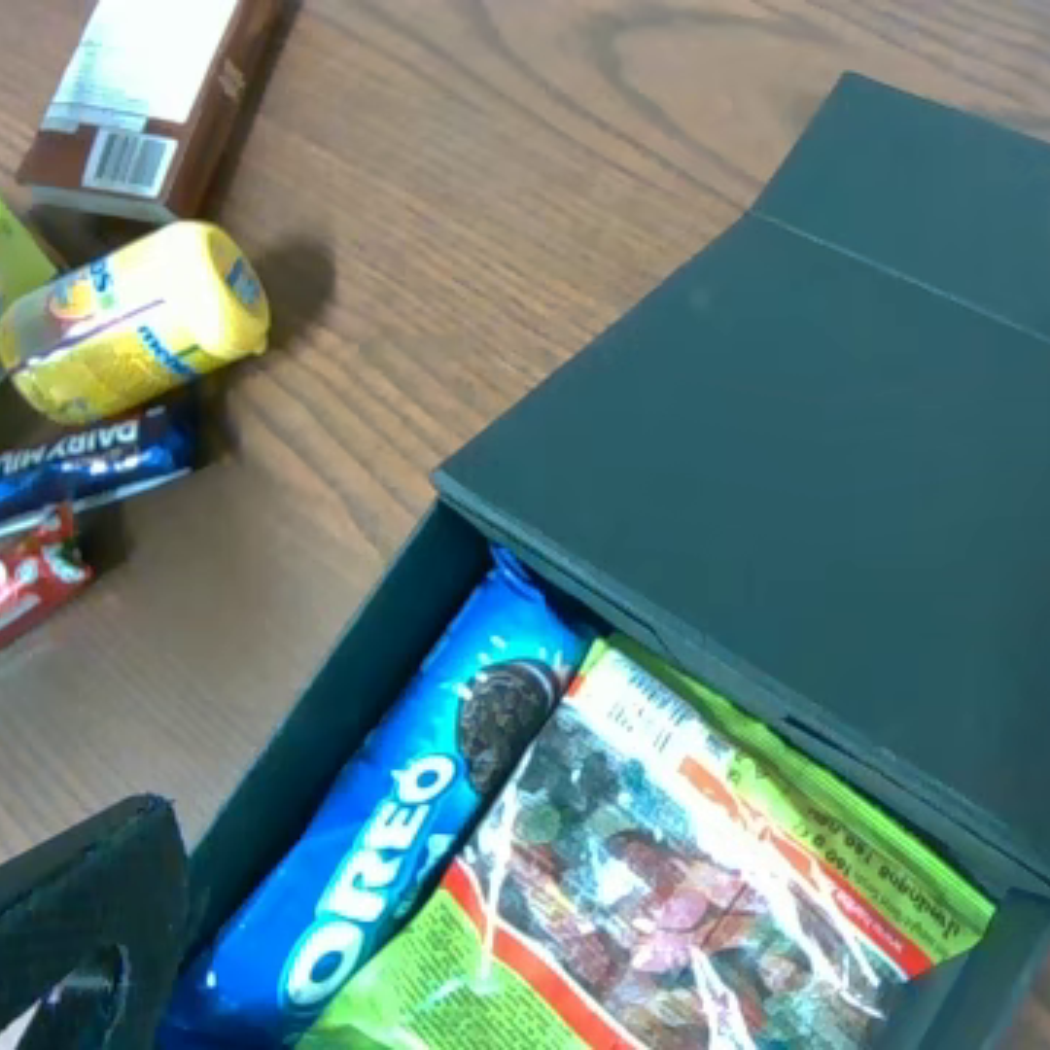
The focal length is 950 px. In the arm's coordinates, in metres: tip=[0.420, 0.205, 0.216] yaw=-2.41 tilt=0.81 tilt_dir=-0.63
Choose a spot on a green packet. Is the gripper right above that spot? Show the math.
Green packet: at (686, 902)
Going straight down, the gripper lands at: (775, 871)
Error right in the picture ≈ -0.026 m
Error up in the picture ≈ -0.009 m
Picture right, in the arm's axes = (cos(yaw), sin(yaw)) = (cos(-2.41), sin(-2.41)) = (-0.744, -0.668)
Picture up, in the arm's axes = (-sin(yaw), cos(yaw)) = (0.668, -0.744)
Move = error right · picture right + error up · picture up = -0.026 · (-0.744, -0.668) + (-0.009) · (0.668, -0.744) = (0.013, 0.024) m
Target = tip + move = (0.420, 0.205) + (0.013, 0.024) = (0.433, 0.229) m
Distance to move = √(0.013² + 0.024²) = 0.027 m
Lined up (within 0.02 m)? 0.027 ≥ 0.02, so no
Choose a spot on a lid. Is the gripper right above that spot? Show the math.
Lid: at (888, 462)
Going straight down, the gripper lands at: (775, 871)
Error right in the picture ≈ 0.042 m
Error up in the picture ≈ 0.118 m
Picture right, in the arm's axes = (cos(yaw), sin(yaw)) = (cos(-2.41), sin(-2.41)) = (-0.744, -0.668)
Picture up, in the arm's axes = (-sin(yaw), cos(yaw)) = (0.668, -0.744)
Move = error right · picture right + error up · picture up = 0.042 · (-0.744, -0.668) + 0.118 · (0.668, -0.744) = (0.048, -0.116) m
Target = tip + move = (0.420, 0.205) + (0.048, -0.116) = (0.468, 0.089) m
Distance to move = √(0.048² + (-0.116)²) = 0.126 m
Lined up (within 0.02 m)? 0.126 ≥ 0.02, so no
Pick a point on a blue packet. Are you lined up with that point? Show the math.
Blue packet: at (421, 777)
Going straight down, the gripper lands at: (775, 871)
Error right in the picture ≈ -0.104 m
Error up in the picture ≈ 0.026 m
Picture right, in the arm's axes = (cos(yaw), sin(yaw)) = (cos(-2.41), sin(-2.41)) = (-0.744, -0.668)
Picture up, in the arm's axes = (-sin(yaw), cos(yaw)) = (0.668, -0.744)
Move = error right · picture right + error up · picture up = -0.104 · (-0.744, -0.668) + 0.026 · (0.668, -0.744) = (0.095, 0.050) m
Target = tip + move = (0.420, 0.205) + (0.095, 0.050) = (0.515, 0.255) m
Distance to move = √(0.095² + 0.050²) = 0.107 m
Lined up (within 0.02 m)? 0.107 ≥ 0.02, so no
